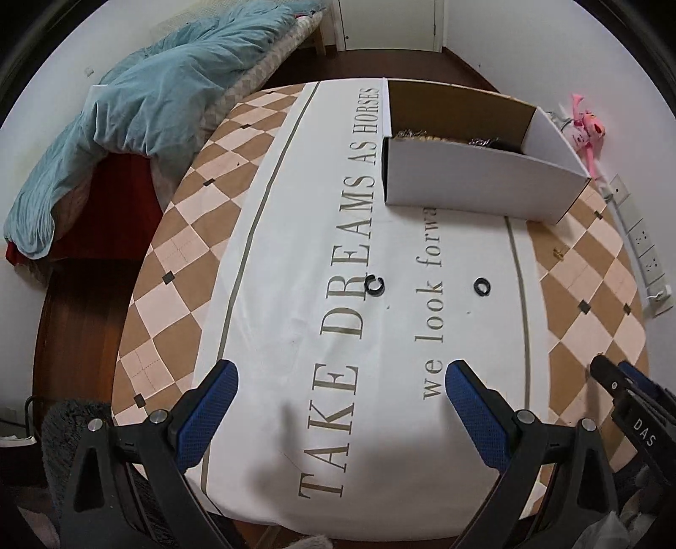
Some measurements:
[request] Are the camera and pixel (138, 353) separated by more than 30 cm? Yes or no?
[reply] no
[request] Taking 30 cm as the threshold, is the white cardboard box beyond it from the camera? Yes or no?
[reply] no
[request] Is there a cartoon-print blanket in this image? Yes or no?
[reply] no
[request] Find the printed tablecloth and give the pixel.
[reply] (296, 254)
